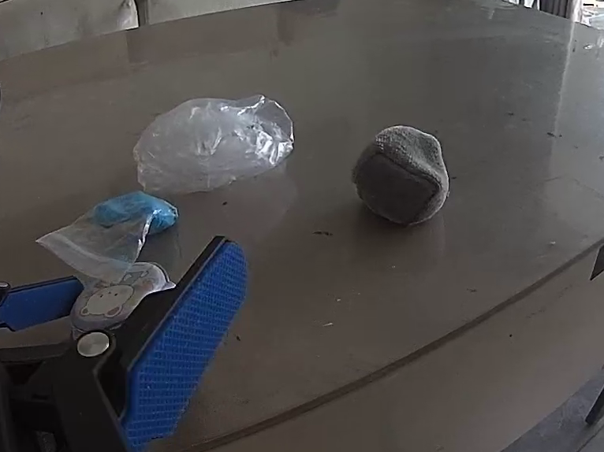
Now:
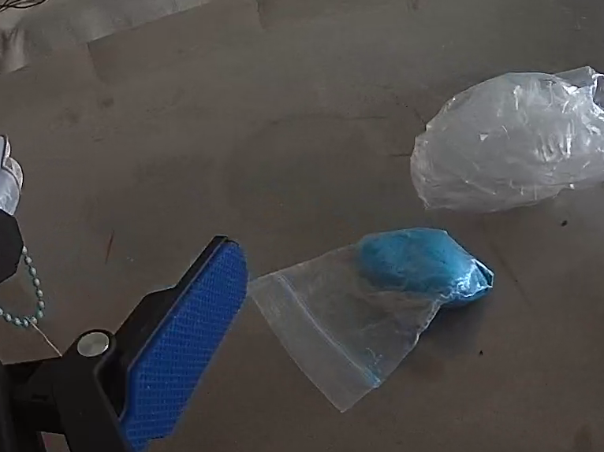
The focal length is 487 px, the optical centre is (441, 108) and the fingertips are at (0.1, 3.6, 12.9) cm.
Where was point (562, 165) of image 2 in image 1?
[211, 159]
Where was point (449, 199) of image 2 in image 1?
[155, 183]
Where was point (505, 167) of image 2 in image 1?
[178, 159]
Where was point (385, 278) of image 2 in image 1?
[111, 218]
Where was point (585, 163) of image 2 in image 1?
[229, 159]
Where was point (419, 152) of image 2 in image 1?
[136, 148]
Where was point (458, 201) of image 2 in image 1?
[159, 183]
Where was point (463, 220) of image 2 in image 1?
[164, 199]
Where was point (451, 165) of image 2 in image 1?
[148, 156]
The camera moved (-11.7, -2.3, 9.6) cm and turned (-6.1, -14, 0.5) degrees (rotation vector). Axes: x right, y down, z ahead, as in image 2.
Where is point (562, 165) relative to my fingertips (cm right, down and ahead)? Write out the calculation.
In image 1: (211, 159)
Lens distortion: too large to triangulate
Estimated depth ~ 19.5 cm
Right of the camera ~ 5.0 cm
Down from the camera ~ 2.4 cm
From the fingertips = (right, down, depth) - fingertips = (5.0, 2.4, 19.5) - (0.1, 3.6, 12.9) = (4.9, -1.2, 6.6) cm
Would closing now pinch that exact spot? no
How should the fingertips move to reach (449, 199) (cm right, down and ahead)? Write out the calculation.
In image 1: (155, 183)
Lens distortion: too large to triangulate
Estimated depth ~ 21.3 cm
Right of the camera = (x - centre x) * depth / focal length = (449 - 441) * 21.3 / 487 = 0.3 cm
Down from the camera = (y - centre y) * depth / focal length = (199 - 108) * 21.3 / 487 = 4.0 cm
From the fingertips = (right, down, depth) - fingertips = (0.3, 4.0, 21.3) - (0.1, 3.6, 12.9) = (0.2, 0.4, 8.4) cm
Would closing now pinch that exact spot? no
